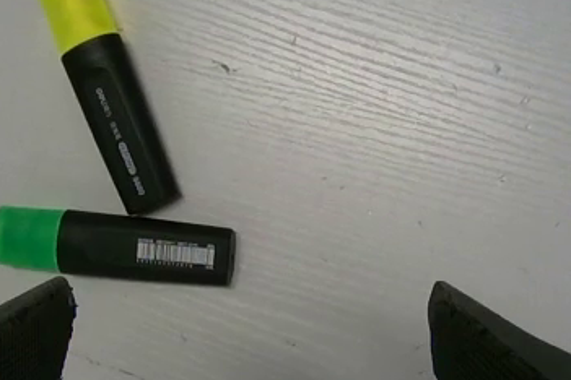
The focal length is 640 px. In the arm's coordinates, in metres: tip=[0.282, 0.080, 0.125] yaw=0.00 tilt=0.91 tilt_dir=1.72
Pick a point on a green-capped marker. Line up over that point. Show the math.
Green-capped marker: pixel (34, 239)
Going straight down, the gripper lands at: (313, 269)
Gap right in the picture: about -0.117 m
Gap up in the picture: about 0.011 m
Picture right, in the arm's axes = (cos(yaw), sin(yaw)) = (cos(0.00), sin(0.00)) = (1.000, 0.000)
Picture up, in the arm's axes = (-sin(yaw), cos(yaw)) = (0.000, 1.000)
Move = gap right * picture right + gap up * picture up = -0.117 * (1.000, 0.000) + 0.011 * (0.000, 1.000) = (-0.117, 0.011) m
Goal = tip + move = (0.282, 0.080) + (-0.117, 0.011) = (0.165, 0.091) m
Distance to move = sqrt((-0.117)^2 + 0.011^2) = 0.118 m
Lined up already (within 0.02 m)? 0.118 >= 0.02, so no
